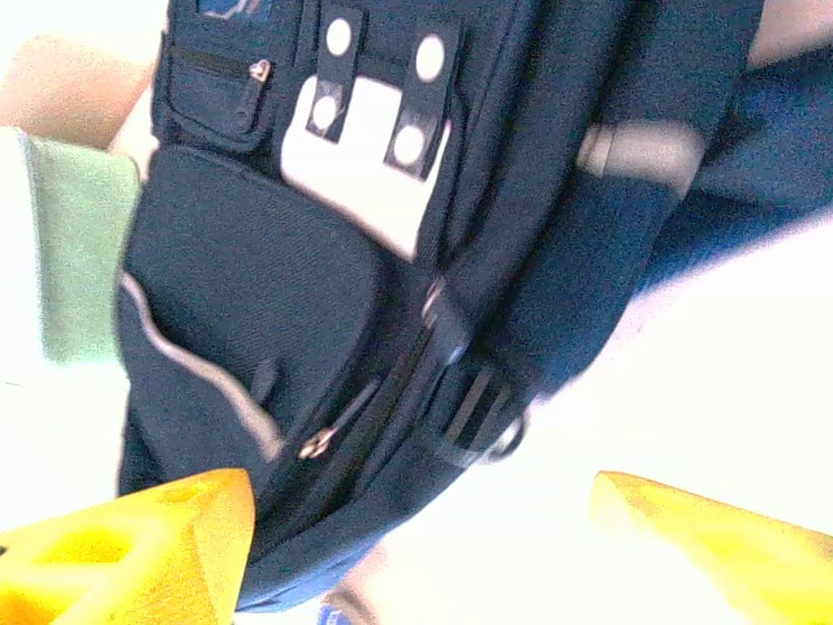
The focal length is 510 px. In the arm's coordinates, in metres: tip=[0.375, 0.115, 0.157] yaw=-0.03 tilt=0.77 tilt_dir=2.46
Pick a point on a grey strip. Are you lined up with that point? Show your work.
Grey strip: at (660, 152)
Where the gripper would land if it went straight down: (636, 389)
Offset right in the picture ≈ 0.020 m
Offset up in the picture ≈ 0.081 m
Picture right, in the arm's axes = (cos(yaw), sin(yaw)) = (cos(-0.03), sin(-0.03)) = (1.000, -0.030)
Picture up, in the arm's axes = (-sin(yaw), cos(yaw)) = (0.030, 1.000)
Move = offset right · picture right + offset up · picture up = 0.020 · (1.000, -0.030) + 0.081 · (0.030, 1.000) = (0.022, 0.080) m
Target = tip + move = (0.375, 0.115) + (0.022, 0.080) = (0.397, 0.195) m
Distance to move = √(0.022² + 0.080²) = 0.083 m
Lined up (within 0.02 m)? 0.083 ≥ 0.02, so no
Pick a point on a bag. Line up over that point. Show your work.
Bag: at (310, 354)
Where the gripper would land if it went straight down: (636, 389)
Offset right in the picture ≈ -0.118 m
Offset up in the picture ≈ 0.011 m
Picture right, in the arm's axes = (cos(yaw), sin(yaw)) = (cos(-0.03), sin(-0.03)) = (1.000, -0.030)
Picture up, in the arm's axes = (-sin(yaw), cos(yaw)) = (0.030, 1.000)
Move = offset right · picture right + offset up · picture up = -0.118 · (1.000, -0.030) + 0.011 · (0.030, 1.000) = (-0.118, 0.015) m
Target = tip + move = (0.375, 0.115) + (-0.118, 0.015) = (0.257, 0.130) m
Distance to move = √((-0.118)² + 0.015²) = 0.119 m
Already lined up (within 0.02 m)? 0.119 ≥ 0.02, so no
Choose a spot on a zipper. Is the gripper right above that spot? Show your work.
Zipper: at (255, 72)
Where the gripper would land if it went straight down: (636, 389)
Offset right in the picture ≈ -0.176 m
Offset up in the picture ≈ 0.155 m
Picture right, in the arm's axes = (cos(yaw), sin(yaw)) = (cos(-0.03), sin(-0.03)) = (1.000, -0.030)
Picture up, in the arm's axes = (-sin(yaw), cos(yaw)) = (0.030, 1.000)
Move = offset right · picture right + offset up · picture up = -0.176 · (1.000, -0.030) + 0.155 · (0.030, 1.000) = (-0.171, 0.160) m
Target = tip + move = (0.375, 0.115) + (-0.171, 0.160) = (0.204, 0.275) m
Distance to move = √((-0.171)² + 0.160²) = 0.234 m
Lined up (within 0.02 m)? 0.234 ≥ 0.02, so no
